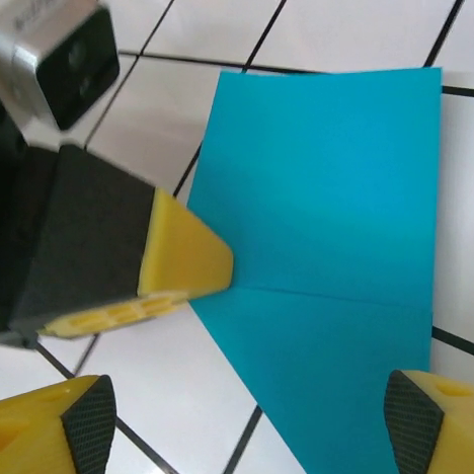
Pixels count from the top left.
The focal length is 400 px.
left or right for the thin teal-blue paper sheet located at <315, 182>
Right.
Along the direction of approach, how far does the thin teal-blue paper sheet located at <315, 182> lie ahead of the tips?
4.1in.
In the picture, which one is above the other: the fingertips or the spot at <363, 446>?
The fingertips.
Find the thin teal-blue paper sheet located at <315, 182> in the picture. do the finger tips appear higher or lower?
Lower.
